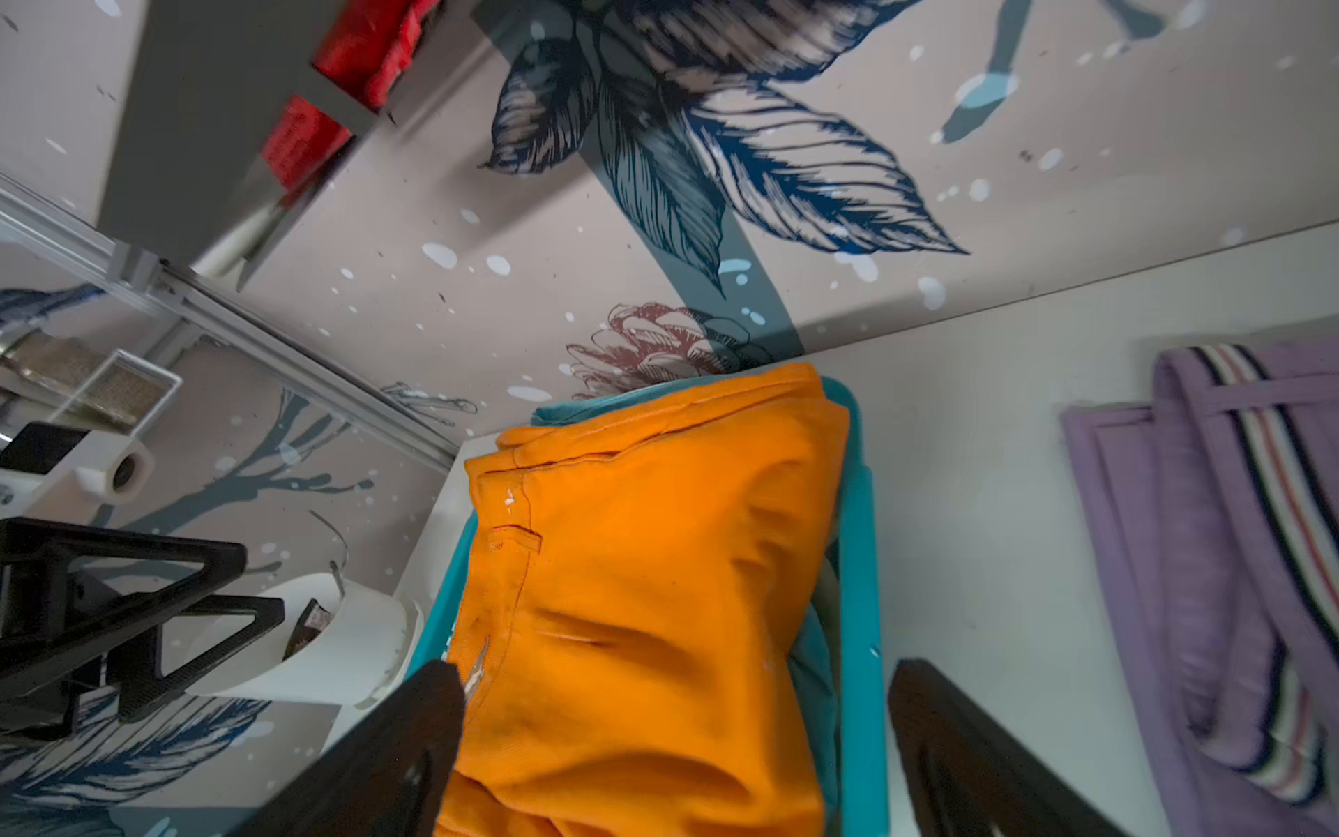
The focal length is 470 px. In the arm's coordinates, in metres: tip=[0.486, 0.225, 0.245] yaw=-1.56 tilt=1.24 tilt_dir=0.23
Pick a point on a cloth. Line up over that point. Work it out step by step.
Cloth: at (657, 513)
Going straight down, the gripper lands at: (865, 768)
Gap right in the image ≈ -0.076 m
Gap up in the image ≈ 0.110 m
Image right, in the arm's axes = (cos(yaw), sin(yaw)) = (cos(-1.56), sin(-1.56)) = (0.011, -1.000)
Image up, in the arm's axes = (-sin(yaw), cos(yaw)) = (1.000, 0.011)
Move = gap right × image right + gap up × image up = -0.076 × (0.011, -1.000) + 0.110 × (1.000, 0.011) = (0.109, 0.077) m
Target = tip + move = (0.486, 0.225) + (0.109, 0.077) = (0.595, 0.302) m
Distance to move = √(0.109² + 0.077²) = 0.133 m
Lined up before the move (within 0.02 m)? 0.133 ≥ 0.02, so no
